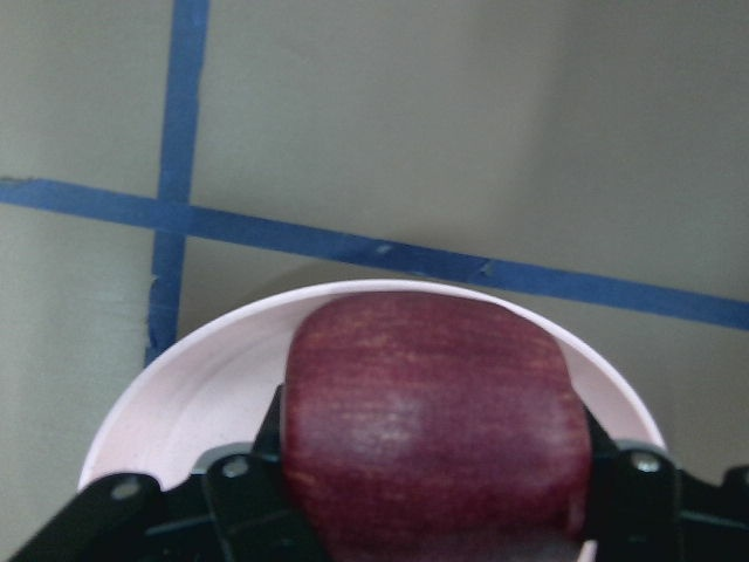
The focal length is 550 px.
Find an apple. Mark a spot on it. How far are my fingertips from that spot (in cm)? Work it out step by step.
Where the fingertips would meet: at (423, 412), depth: about 15.9 cm
Apple: at (435, 441), depth: about 11.0 cm
Ahead = object depth - fingertip depth = 11.0 - 15.9 = -4.9 cm
Right of the fingertips: about -0.1 cm
Down from the fingertips: about -0.6 cm
Total distance = sqrt(ahead^2 + right^2 + down^2) = sqrt((-4.9)^2 + (-0.1)^2 + (-0.6)^2) = 4.9 cm
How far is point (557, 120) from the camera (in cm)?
16.4
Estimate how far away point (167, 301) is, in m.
0.181
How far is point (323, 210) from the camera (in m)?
0.172
